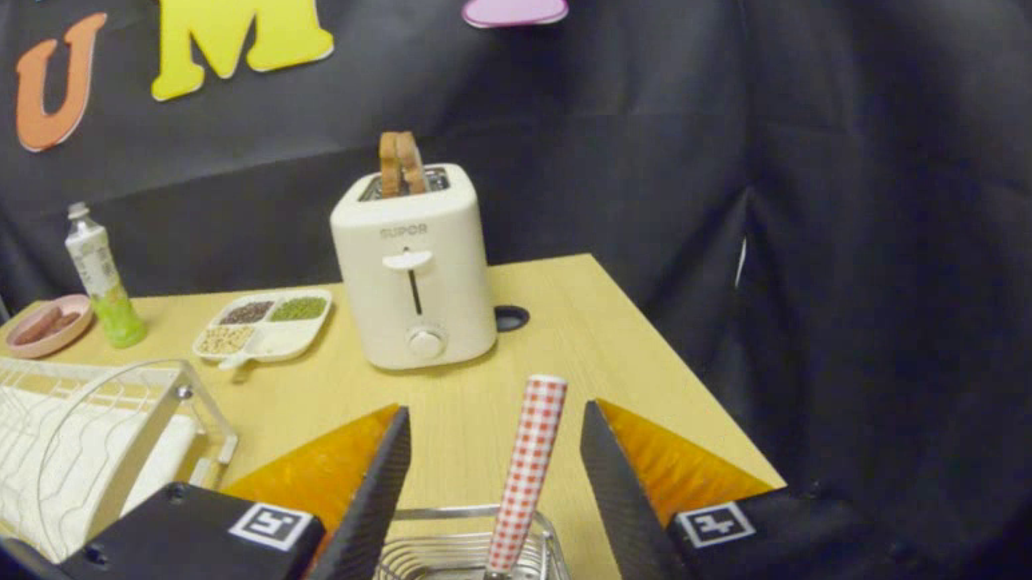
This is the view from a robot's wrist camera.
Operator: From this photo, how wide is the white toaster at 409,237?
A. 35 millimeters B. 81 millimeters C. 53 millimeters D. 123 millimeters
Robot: D
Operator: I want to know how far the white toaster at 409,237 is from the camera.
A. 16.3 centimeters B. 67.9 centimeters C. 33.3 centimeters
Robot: C
